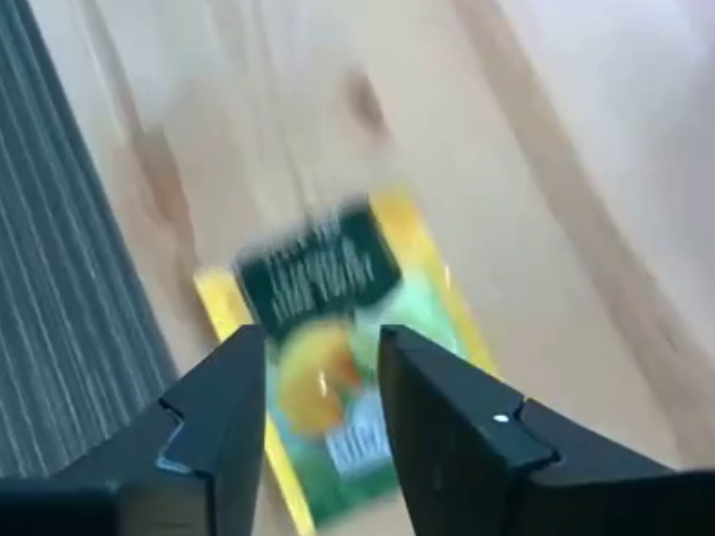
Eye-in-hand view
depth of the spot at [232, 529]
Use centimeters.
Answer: 6.9 cm.
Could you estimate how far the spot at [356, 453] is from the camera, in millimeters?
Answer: 162 mm.
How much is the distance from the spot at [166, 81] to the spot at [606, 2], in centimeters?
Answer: 13.5 cm.
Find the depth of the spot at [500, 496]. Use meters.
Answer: 0.067 m.
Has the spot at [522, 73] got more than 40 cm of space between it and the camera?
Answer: No.
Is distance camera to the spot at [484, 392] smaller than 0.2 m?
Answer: Yes.
